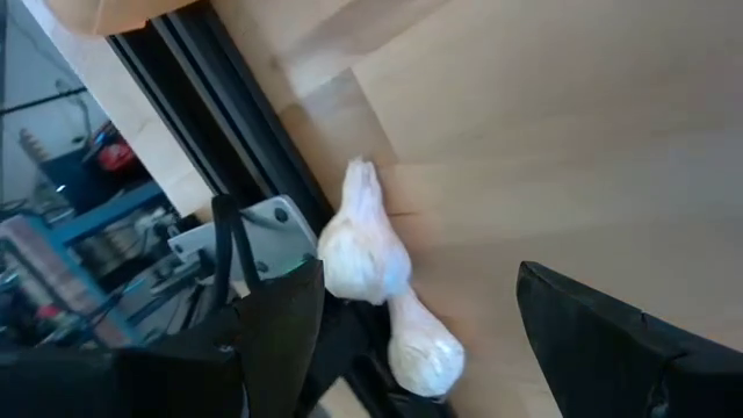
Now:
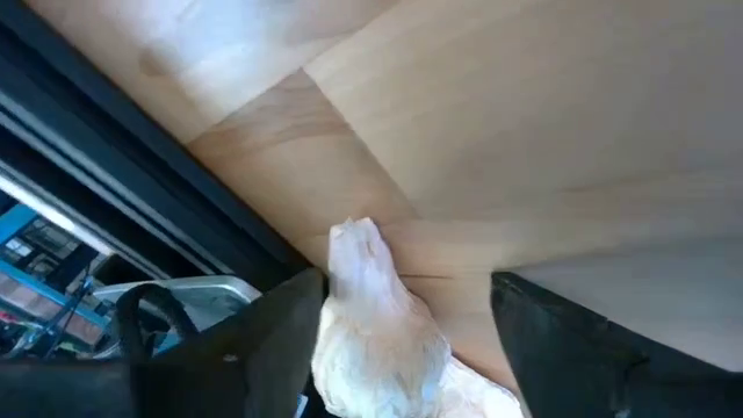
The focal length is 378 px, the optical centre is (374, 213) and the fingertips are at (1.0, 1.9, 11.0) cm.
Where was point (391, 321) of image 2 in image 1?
[373, 227]
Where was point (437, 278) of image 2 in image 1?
[410, 214]
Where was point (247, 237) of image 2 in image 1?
[296, 174]
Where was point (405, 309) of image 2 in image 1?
[384, 225]
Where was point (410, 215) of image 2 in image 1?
[396, 162]
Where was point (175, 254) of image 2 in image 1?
[253, 185]
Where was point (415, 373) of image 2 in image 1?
[381, 257]
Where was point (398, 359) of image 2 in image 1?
[373, 247]
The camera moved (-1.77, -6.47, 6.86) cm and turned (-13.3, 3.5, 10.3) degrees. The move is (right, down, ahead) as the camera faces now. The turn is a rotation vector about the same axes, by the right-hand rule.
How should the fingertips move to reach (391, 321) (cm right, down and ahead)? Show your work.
Match in image 1: (373, 227)
Lens distortion: small
Without the rotation = (373, 227) rotated by (13.3, -3.5, -10.3) degrees = (344, 141)
Disparity in y = 141 - 321 = -180 px
Pixels from centre = 141 - 213 = -72 px
Depth = (focal length * move down - pixels from centre * move ahead) / disparity = (378 * (-6.47) - (-72) * 6.86) / (-180) = (-2445.66 - (-493.92)) / (-180) = -1951.74 / (-180) = 10.8 cm
Right of the camera = (x - centre x) * depth / focal length = (391 - 374) * 10.8 / 378 = 0.5 cm
Down from the camera = (y - centre y) * depth / focal length = (321 - 213) * 10.8 / 378 = 3.1 cm
From the fingertips = (right, down, depth) - fingertips = (0.5, 3.1, 10.8) - (1.0, 1.9, 11.0) = (-0.5, 1.2, -0.2) cm
Between the fingers? maybe
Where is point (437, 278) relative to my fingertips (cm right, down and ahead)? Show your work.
Match in image 1: (410, 214)
Lens distortion: small
Without the rotation = (410, 214) rotated by (13.3, -3.5, -10.3) degrees = (379, 121)
Disparity in y = 121 - 278 = -157 px
Pixels from centre = 121 - 213 = -92 px
Depth = (focal length * move down - pixels from centre * move ahead) / disparity = (378 * (-6.47) - (-92) * 6.86) / (-157) = (-2445.66 - (-631.12)) / (-157) = -1814.54 / (-157) = 11.6 cm
Right of the camera = (x - centre x) * depth / focal length = (437 - 374) * 11.6 / 378 = 1.9 cm
Down from the camera = (y - centre y) * depth / focal length = (278 - 213) * 11.6 / 378 = 2.0 cm
From the fingertips = (right, down, depth) - fingertips = (1.9, 2.0, 11.6) - (1.0, 1.9, 11.0) = (0.9, 0.1, 0.6) cm
Between the fingers? maybe
